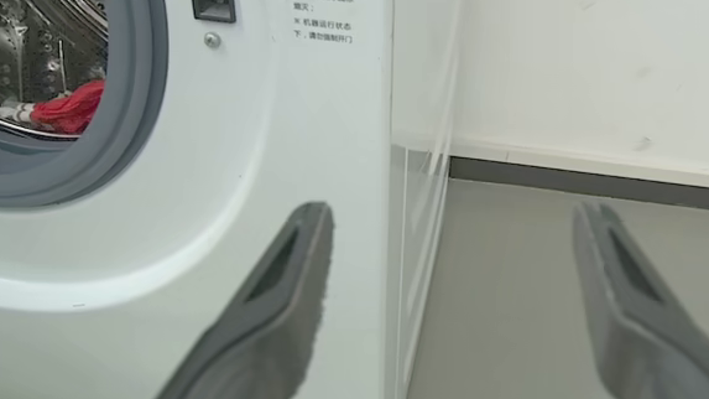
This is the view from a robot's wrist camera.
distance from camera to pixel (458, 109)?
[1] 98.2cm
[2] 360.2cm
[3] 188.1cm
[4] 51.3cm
1
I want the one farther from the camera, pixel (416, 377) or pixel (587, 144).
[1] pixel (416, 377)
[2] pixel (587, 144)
2
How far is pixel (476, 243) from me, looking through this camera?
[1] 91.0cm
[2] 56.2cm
1
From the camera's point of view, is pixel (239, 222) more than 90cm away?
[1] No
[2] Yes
1
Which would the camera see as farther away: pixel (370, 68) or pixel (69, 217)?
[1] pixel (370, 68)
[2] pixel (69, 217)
2
